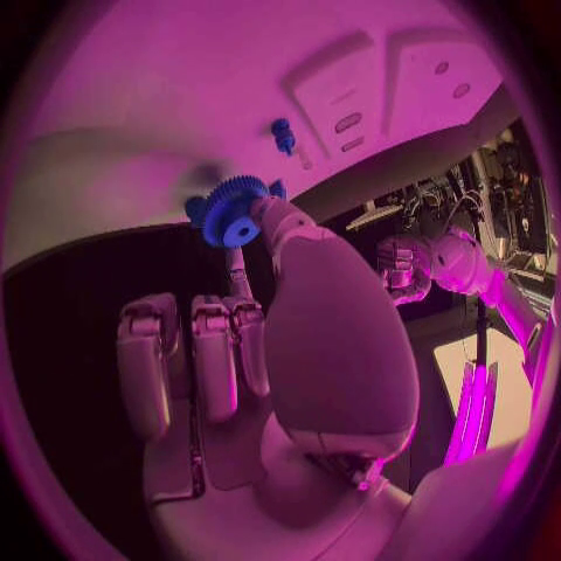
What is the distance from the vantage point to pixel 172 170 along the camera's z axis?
8.8 cm

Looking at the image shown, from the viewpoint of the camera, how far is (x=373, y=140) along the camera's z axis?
127 mm

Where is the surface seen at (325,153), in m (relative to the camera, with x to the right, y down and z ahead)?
(0.054, -0.112, 0.147)

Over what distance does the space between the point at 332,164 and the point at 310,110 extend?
0.11 meters

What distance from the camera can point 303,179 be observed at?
19.6 cm

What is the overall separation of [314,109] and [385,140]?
0.403 ft

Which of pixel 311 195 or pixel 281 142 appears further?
pixel 311 195

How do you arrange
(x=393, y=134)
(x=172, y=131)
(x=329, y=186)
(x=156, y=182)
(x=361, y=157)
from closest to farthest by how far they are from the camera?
(x=172, y=131) < (x=156, y=182) < (x=393, y=134) < (x=361, y=157) < (x=329, y=186)

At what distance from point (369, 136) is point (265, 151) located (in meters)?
0.11

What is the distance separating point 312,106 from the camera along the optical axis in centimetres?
7.5

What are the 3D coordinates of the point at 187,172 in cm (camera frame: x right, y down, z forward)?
(-6.9, -6.7, 9.9)

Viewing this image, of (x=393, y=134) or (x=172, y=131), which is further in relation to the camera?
(x=393, y=134)

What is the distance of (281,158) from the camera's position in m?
0.13

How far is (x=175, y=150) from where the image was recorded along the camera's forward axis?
7.5cm

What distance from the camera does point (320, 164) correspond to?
16.7cm

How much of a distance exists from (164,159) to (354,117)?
0.14m

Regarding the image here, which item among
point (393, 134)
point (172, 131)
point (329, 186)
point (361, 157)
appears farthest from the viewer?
point (329, 186)

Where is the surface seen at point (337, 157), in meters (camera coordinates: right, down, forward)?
(0.067, -0.110, 0.146)

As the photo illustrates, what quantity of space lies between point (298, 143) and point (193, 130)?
0.293ft

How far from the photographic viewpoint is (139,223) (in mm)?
119

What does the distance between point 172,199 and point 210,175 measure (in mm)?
41

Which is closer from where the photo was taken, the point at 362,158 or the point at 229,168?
the point at 229,168

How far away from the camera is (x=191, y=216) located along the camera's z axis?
139mm
